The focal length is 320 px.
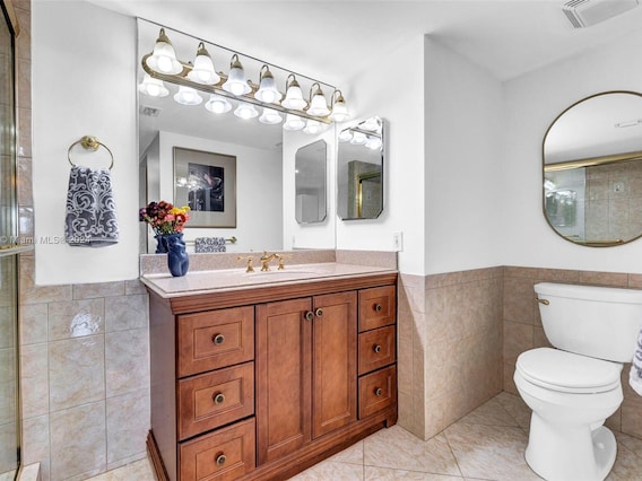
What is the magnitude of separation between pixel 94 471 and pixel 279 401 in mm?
922

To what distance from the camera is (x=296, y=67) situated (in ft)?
6.69

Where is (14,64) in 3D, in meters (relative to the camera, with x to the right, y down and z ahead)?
(-1.26, -0.72, 1.26)

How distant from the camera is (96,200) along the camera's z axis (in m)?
1.34

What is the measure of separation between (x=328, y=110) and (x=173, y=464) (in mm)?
2067

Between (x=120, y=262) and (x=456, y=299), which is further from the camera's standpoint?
(x=456, y=299)

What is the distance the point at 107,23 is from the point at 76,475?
2.08m

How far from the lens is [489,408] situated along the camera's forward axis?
6.96 ft

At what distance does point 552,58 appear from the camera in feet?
6.72

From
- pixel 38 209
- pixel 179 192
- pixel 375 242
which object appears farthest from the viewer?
pixel 375 242

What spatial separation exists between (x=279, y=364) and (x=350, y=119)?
5.47 ft

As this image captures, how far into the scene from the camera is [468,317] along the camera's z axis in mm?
2055

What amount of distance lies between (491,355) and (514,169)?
4.25 ft

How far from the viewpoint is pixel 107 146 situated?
1.48 meters

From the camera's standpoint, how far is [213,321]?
122 cm

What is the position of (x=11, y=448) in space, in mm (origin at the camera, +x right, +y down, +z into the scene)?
(-1209, 815, 1197)

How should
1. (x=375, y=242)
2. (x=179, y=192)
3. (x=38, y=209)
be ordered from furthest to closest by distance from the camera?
(x=375, y=242)
(x=179, y=192)
(x=38, y=209)

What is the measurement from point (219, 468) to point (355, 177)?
1741 millimetres

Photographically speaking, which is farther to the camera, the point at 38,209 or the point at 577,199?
the point at 577,199

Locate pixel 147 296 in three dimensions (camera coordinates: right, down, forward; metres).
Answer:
(-0.87, 0.28, 1.56)

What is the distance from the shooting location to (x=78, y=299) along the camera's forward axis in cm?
140

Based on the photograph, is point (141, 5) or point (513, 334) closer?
point (141, 5)

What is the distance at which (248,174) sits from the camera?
80.5 inches
